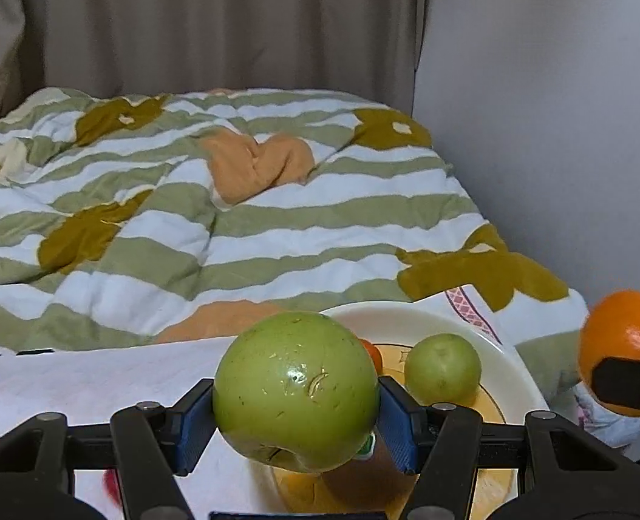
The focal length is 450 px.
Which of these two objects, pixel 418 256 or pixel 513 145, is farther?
pixel 513 145

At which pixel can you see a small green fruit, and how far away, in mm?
[442,369], 272 mm

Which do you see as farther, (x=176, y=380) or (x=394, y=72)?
(x=394, y=72)

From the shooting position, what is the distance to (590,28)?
0.620 metres

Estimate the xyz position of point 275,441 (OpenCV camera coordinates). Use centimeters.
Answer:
(-1.2, 5.1, 12.0)

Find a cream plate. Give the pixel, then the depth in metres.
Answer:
(510, 366), 0.295 metres

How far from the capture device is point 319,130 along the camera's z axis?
0.959 m

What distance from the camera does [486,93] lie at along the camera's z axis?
966mm

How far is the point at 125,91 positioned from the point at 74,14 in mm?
304

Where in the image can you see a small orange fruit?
(373,354)

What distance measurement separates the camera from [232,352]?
13.3 centimetres

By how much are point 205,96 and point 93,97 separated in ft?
1.055

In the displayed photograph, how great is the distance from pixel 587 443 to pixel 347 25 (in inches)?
55.16

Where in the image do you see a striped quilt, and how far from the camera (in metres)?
[177,227], 0.661 metres

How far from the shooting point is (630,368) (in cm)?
13.9

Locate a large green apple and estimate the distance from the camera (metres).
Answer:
(296, 391), 0.120 metres

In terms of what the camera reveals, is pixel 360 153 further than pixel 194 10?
No

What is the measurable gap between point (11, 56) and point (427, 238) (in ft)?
3.650

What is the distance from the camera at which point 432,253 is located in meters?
0.711

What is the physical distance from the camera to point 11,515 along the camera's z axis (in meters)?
0.050

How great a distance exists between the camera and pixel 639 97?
1.849ft

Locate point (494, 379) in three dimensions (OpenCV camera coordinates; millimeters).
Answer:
(126, 84, 301)
